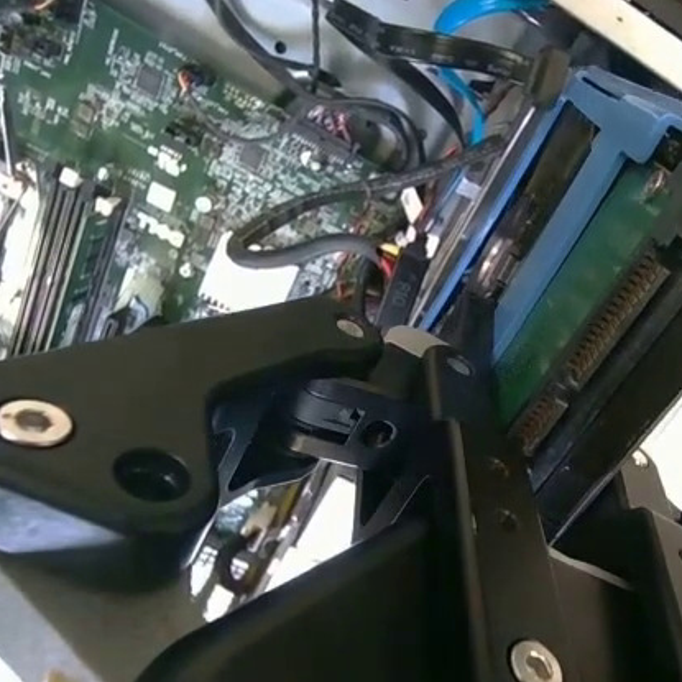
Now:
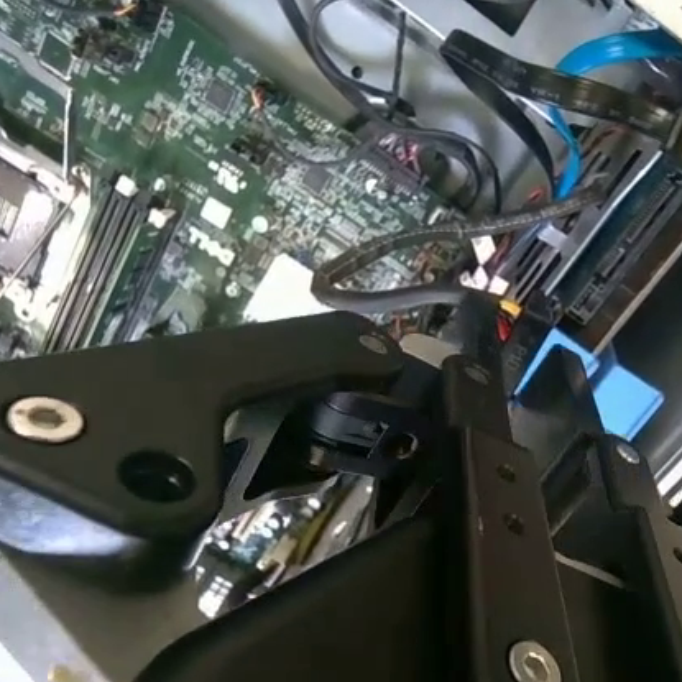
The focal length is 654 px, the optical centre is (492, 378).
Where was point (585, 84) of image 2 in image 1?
[443, 39]
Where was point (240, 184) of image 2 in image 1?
[180, 167]
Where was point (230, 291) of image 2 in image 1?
[184, 272]
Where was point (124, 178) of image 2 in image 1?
[67, 170]
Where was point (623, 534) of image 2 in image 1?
on the gripper
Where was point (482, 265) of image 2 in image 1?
[412, 223]
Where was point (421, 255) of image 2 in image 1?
[360, 220]
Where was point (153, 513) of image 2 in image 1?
on the gripper
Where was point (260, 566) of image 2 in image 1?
[243, 532]
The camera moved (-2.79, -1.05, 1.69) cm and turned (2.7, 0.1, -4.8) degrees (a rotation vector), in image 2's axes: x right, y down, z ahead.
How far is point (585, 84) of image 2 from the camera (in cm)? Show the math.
In image 1: (443, 39)
Lens distortion: small
Without the rotation = (443, 39) rotated by (-2.7, -0.1, 4.8) degrees = (470, 74)
Disparity in x = 470 - 585 = -115 px
Pixels from centre = 470 - 492 = -22 px
Depth = (focal length * move right - pixels from centre * move ahead) / disparity = (654 * (-2.79) - (-22) * 1.69) / (-115) = (-1824.66 - (-37.18)) / (-115) = -1787.48 / (-115) = 15.5 cm
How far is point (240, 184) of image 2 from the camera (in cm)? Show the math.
In image 1: (180, 167)
Lens distortion: small
Without the rotation = (180, 167) rotated by (-2.7, -0.1, 4.8) degrees = (200, 175)
Disparity in x = 200 - 240 = -40 px
Pixels from centre = 200 - 492 = -292 px
Depth = (focal length * move right - pixels from centre * move ahead) / disparity = (654 * (-2.79) - (-292) * 1.69) / (-40) = (-1824.66 - (-493.48)) / (-40) = -1331.18 / (-40) = 33.3 cm
